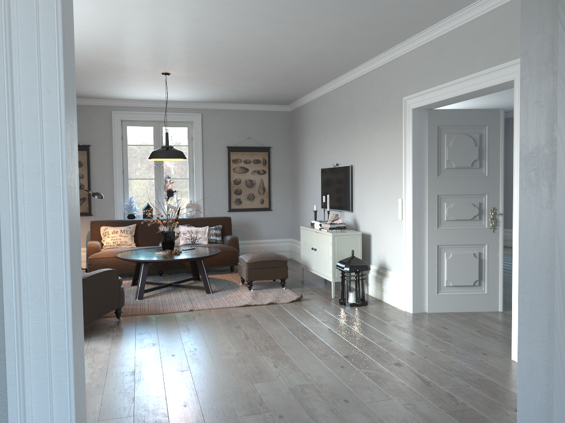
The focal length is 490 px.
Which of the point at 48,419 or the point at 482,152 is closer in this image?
the point at 48,419

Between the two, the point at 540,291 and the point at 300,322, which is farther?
the point at 300,322

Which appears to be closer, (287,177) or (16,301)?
(16,301)

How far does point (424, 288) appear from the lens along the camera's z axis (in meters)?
5.00

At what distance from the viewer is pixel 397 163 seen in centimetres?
521

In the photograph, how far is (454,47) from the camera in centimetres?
422

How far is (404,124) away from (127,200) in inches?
191

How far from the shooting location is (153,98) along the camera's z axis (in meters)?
7.85

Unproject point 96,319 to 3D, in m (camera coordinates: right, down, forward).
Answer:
(-1.86, 1.12, 4.90)

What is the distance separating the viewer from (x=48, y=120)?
1.09m

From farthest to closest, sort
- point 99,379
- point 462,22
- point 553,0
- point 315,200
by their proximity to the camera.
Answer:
point 315,200
point 462,22
point 99,379
point 553,0

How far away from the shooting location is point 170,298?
572 centimetres

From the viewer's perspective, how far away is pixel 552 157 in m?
1.60

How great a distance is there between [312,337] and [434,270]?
61.5 inches

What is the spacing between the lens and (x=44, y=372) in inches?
43.6

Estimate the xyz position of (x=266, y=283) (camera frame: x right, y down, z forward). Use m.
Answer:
(-0.22, 1.01, 6.55)

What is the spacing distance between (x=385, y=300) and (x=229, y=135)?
432 cm

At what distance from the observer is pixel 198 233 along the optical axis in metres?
7.47

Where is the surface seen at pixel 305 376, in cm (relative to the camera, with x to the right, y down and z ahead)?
(16, 116, 337)

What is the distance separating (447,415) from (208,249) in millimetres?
4220

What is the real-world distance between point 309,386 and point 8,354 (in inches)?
95.2

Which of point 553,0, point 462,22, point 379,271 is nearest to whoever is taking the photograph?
point 553,0

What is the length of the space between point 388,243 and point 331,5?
105 inches
